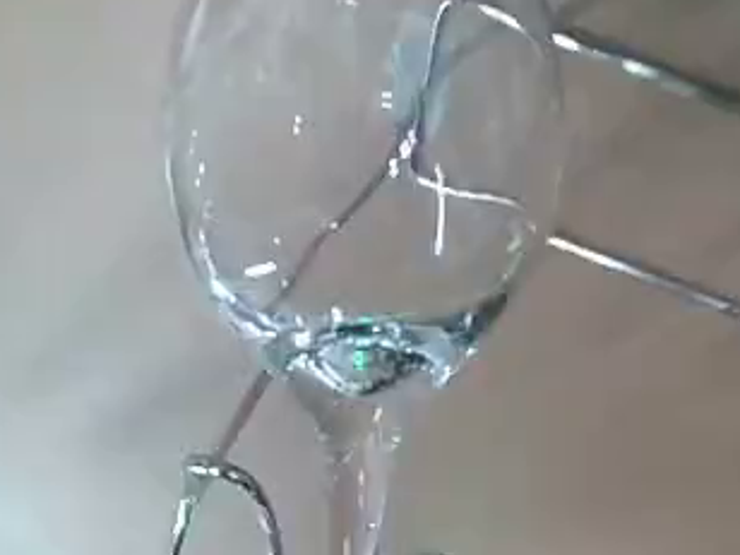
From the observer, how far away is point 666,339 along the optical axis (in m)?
0.511

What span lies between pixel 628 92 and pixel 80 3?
0.925 ft

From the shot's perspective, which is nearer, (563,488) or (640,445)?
(640,445)

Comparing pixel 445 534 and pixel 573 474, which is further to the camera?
pixel 445 534

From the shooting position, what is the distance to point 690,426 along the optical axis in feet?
1.834

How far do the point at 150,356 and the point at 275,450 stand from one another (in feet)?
0.453

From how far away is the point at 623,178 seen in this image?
44.1 cm

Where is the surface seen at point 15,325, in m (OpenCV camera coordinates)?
(-0.305, 0.043, 0.816)

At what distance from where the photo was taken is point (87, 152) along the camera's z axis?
59.0 cm

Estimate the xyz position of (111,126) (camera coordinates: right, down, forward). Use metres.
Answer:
(-0.150, -0.087, 0.561)

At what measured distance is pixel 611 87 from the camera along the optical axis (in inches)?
16.03

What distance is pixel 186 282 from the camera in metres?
0.655

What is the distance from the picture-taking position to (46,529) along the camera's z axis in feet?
4.181

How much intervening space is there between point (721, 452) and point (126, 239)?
1.370 feet

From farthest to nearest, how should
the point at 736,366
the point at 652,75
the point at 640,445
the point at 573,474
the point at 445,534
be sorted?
the point at 445,534
the point at 573,474
the point at 640,445
the point at 736,366
the point at 652,75

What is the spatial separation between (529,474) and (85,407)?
1.475 feet

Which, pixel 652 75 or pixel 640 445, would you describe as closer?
pixel 652 75

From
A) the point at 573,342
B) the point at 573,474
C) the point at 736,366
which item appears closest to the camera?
the point at 736,366

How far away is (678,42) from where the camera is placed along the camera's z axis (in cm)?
38.0

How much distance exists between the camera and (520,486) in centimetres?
69.0

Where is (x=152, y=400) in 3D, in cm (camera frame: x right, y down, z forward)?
(-19.2, 10.9, 82.7)

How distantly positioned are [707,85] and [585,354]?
20.3 centimetres

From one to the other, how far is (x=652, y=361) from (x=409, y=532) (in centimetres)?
37.6
